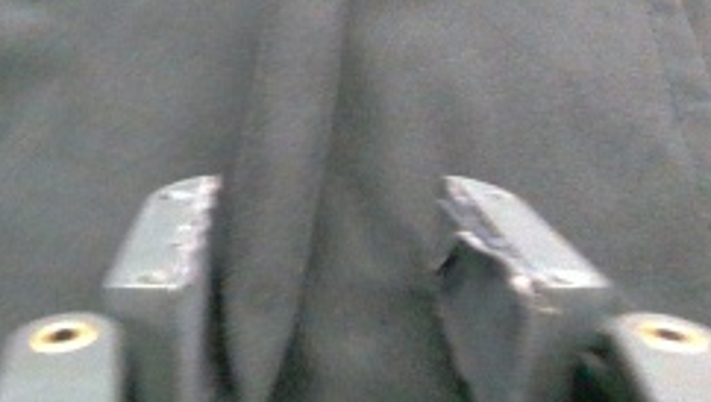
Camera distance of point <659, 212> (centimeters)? about 12.5 cm
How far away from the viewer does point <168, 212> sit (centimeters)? about 9.1 cm
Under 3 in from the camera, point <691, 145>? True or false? false
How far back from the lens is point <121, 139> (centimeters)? about 13.4 cm
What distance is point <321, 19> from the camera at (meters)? about 0.146 m
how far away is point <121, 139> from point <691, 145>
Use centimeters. about 11.6 cm
